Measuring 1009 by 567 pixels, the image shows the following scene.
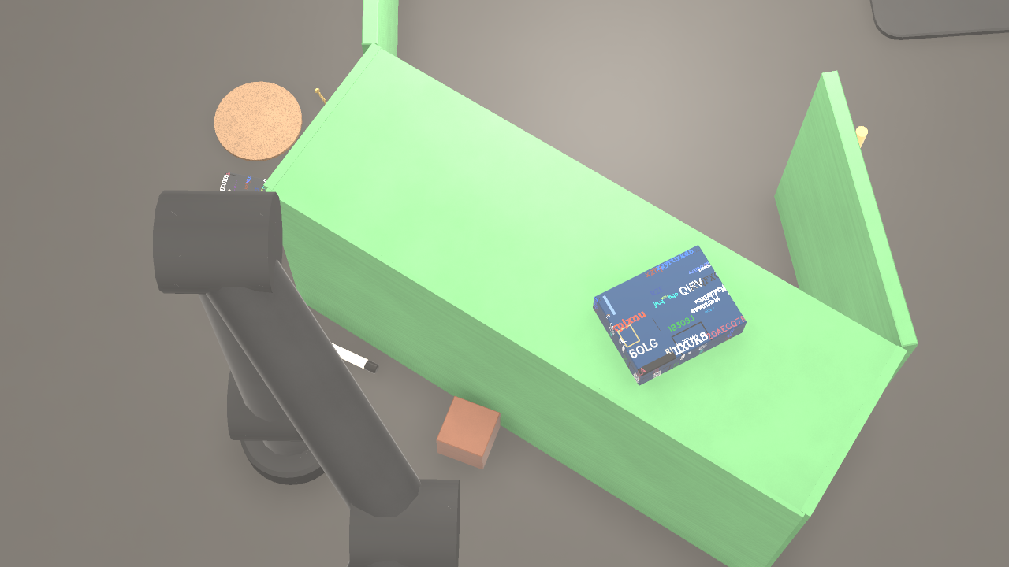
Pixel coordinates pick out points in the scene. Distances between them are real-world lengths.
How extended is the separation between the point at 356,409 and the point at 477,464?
0.385 m

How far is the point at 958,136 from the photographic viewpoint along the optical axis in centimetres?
168.2

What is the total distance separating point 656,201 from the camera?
1653 mm

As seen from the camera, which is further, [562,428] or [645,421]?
[562,428]

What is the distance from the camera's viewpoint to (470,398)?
154.7 cm

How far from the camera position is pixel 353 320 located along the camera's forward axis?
155.7 centimetres

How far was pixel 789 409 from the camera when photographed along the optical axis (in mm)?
1298

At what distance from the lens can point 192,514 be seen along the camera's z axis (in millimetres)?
1533

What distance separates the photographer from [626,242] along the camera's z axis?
135.0cm

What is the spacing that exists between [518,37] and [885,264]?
54.4 cm

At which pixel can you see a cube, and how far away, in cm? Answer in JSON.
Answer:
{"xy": [468, 432], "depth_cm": 151.5}

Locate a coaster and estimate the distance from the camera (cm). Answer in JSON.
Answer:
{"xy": [258, 121], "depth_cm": 168.0}

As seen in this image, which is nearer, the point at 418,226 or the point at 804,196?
the point at 418,226

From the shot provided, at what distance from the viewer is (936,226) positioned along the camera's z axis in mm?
1645

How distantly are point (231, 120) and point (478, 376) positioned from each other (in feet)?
1.390

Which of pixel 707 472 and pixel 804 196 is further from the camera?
pixel 804 196

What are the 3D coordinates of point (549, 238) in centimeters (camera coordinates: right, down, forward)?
(3.7, -3.8, 135.1)

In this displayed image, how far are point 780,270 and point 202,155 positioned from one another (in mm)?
604

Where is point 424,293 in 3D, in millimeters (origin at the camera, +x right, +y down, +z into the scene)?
(-67, 8, 1348)
